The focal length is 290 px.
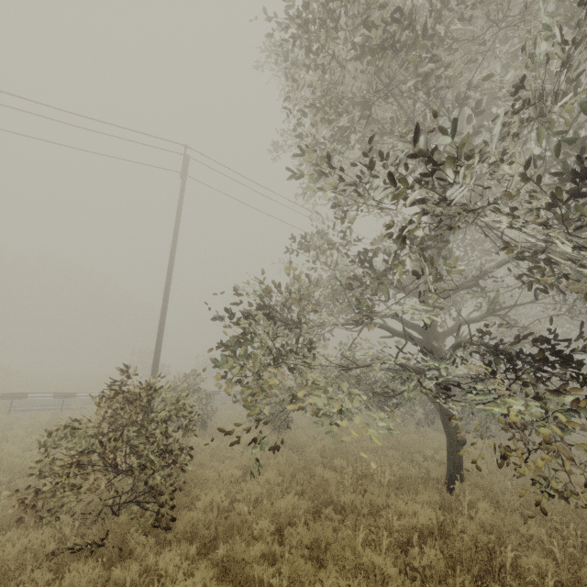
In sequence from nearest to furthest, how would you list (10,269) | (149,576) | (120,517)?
(149,576) < (120,517) < (10,269)

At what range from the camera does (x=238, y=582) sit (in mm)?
4551

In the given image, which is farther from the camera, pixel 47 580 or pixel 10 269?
pixel 10 269

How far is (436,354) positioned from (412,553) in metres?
4.97

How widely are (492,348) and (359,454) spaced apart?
20.1 feet

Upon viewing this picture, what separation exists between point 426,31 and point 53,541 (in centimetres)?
1006

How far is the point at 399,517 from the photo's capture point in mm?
6168

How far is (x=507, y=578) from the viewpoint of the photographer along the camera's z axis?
4.73m

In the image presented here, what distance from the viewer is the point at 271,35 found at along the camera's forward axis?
19.4ft

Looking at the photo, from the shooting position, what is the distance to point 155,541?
535 cm

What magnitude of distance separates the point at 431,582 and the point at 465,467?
254 inches

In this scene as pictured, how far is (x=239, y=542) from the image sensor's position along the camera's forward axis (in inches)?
197

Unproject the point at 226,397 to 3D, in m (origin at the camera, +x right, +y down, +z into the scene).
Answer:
(-5.05, 7.80, 22.00)

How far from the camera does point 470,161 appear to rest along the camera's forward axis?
2.52 m

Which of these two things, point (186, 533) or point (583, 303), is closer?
point (186, 533)

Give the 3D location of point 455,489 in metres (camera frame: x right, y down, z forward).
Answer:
(3.90, 4.72, 7.08)

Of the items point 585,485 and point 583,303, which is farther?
point 583,303

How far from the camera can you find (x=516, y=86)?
127 inches

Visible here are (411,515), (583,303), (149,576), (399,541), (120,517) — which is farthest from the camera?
(583,303)

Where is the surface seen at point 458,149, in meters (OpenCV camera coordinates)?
(1.57, -1.38, 2.80)

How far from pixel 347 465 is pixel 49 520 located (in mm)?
7366
